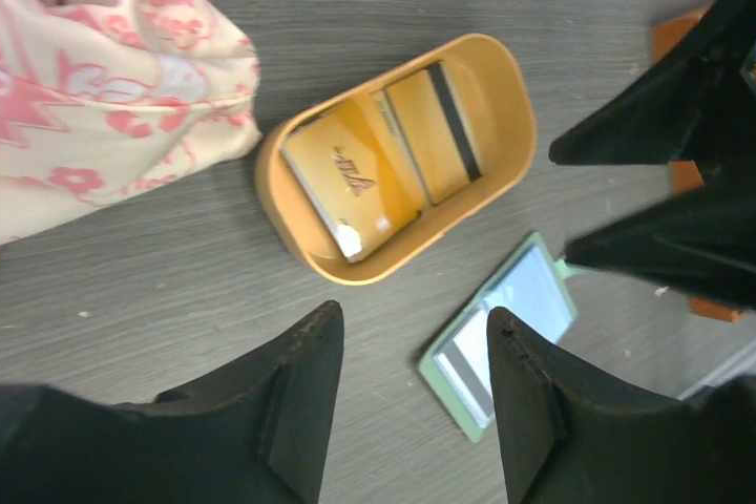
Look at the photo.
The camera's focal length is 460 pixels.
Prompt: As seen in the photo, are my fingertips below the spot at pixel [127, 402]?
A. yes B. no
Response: B. no

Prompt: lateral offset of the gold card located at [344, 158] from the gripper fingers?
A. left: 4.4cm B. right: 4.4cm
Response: A. left: 4.4cm

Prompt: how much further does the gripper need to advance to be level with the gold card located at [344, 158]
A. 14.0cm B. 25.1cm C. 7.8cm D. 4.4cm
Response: A. 14.0cm

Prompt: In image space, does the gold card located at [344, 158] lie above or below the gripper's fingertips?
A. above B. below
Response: A. above

